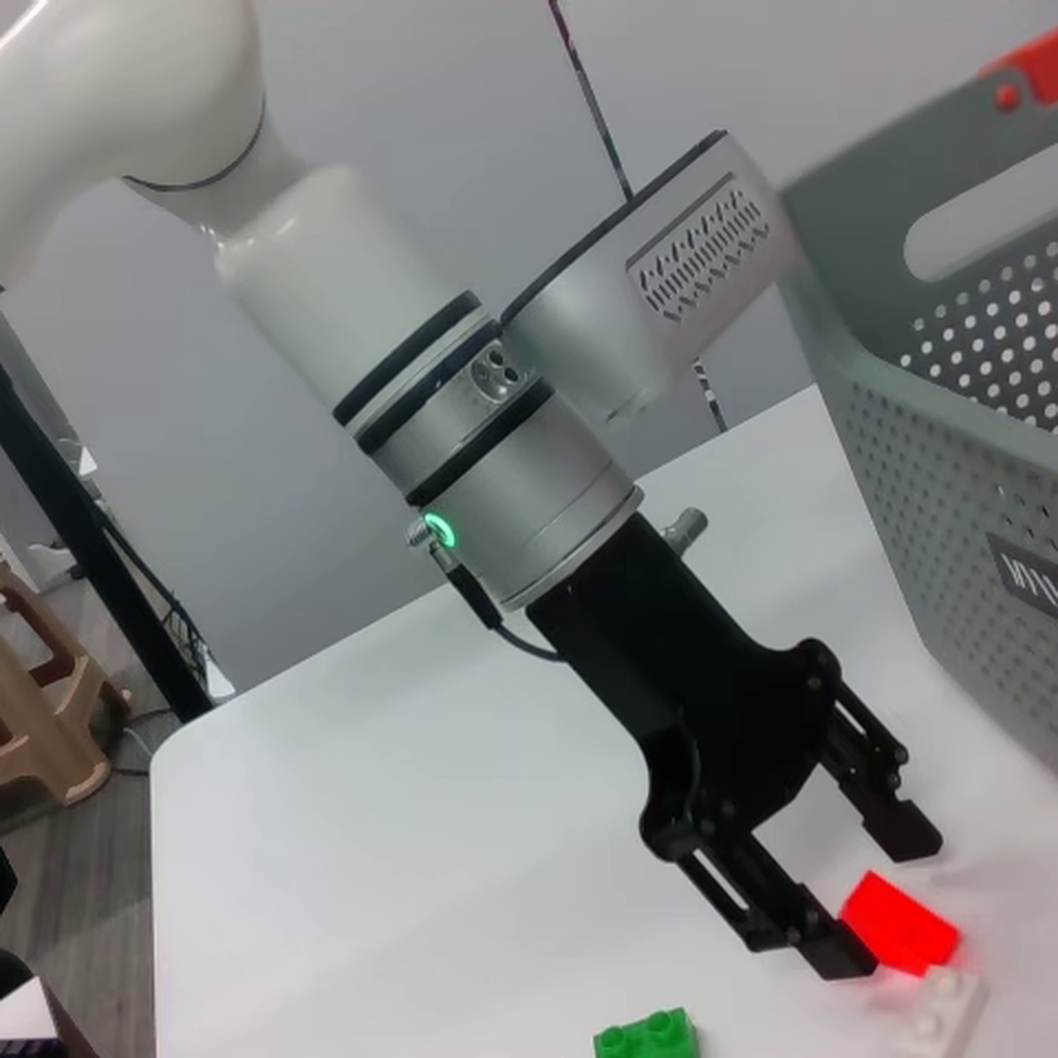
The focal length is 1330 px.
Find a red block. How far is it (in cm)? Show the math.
Location: (895, 926)
Edges: (879, 958), (917, 901)
Apparent size = sqrt((917 - 879)^2 + (958 - 901)^2) = 69 px
Real size ≈ 2.1 cm
Depth = focal length * real size / apparent size = 1330 * 2.1 / 69 = 40.5 cm
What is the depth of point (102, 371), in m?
0.845
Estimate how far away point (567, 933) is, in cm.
49.8
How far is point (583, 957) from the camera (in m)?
0.484
